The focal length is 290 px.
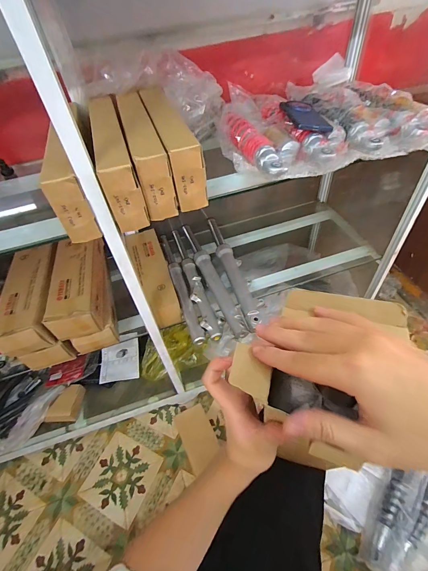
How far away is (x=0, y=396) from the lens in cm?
99.6

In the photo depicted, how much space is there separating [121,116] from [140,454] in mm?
1031

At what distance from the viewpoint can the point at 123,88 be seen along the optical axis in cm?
60.8

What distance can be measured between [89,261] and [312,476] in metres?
0.69

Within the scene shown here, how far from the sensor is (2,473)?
100.5 centimetres

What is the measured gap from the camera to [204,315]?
777mm

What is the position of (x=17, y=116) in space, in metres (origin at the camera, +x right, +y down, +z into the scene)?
(-0.482, -0.414, 0.703)

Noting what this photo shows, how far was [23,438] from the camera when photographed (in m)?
0.96

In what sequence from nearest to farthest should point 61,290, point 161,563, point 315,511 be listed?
point 161,563 → point 315,511 → point 61,290

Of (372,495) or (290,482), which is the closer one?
(290,482)

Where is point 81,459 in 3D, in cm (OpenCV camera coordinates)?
(-46.9, 61.2, 101.0)

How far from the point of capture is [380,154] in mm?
582

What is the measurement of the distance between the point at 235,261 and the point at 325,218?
40.1 cm

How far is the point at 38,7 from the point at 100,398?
1059mm

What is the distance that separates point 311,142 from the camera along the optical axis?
57.3 centimetres

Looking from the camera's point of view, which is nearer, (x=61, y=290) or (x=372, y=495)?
(x=61, y=290)

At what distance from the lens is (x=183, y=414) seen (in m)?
1.06

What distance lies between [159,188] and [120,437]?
3.144 feet

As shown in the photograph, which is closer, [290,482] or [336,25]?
[290,482]

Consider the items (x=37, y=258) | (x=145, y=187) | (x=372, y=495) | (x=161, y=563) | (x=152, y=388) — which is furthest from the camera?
(x=152, y=388)

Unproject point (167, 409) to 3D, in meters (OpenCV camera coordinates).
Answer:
(-0.176, 0.468, 1.084)

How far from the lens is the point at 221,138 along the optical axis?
67.0cm

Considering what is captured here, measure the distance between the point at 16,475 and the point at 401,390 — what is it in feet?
4.23
